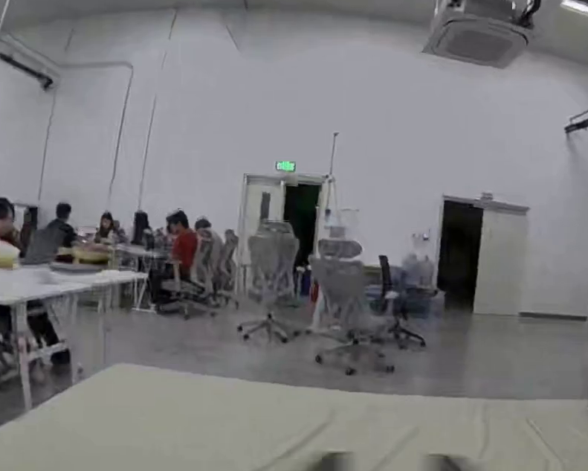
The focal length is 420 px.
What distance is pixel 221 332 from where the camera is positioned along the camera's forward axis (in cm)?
445.7

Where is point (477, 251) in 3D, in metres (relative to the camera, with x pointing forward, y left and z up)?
(7.176, -3.315, -0.272)

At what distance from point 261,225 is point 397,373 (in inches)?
79.43

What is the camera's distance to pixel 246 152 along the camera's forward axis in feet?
24.869

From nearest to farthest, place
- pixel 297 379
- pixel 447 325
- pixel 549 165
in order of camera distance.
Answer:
pixel 297 379, pixel 447 325, pixel 549 165

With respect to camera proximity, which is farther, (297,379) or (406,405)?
(297,379)

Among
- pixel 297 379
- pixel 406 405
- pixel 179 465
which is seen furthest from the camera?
pixel 297 379

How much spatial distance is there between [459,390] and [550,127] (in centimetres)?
629.7

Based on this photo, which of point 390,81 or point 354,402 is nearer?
point 354,402

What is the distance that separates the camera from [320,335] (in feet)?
15.458

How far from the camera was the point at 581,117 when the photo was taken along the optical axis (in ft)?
22.124

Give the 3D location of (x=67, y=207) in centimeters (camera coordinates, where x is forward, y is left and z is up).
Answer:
(531.8, 308.9, 42.0)

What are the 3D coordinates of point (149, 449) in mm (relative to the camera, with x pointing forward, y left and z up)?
(969, 396, -526)

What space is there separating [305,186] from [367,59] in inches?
103.90

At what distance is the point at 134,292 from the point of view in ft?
17.428

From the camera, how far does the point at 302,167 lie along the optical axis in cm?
745.6

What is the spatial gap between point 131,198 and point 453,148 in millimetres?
6024

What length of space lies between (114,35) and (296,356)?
7.765 metres

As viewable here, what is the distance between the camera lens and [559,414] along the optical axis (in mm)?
1244

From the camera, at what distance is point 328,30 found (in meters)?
7.466

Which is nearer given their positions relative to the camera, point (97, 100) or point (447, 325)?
point (447, 325)

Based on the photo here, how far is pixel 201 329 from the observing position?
4567 millimetres

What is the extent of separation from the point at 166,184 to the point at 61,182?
95.91 inches
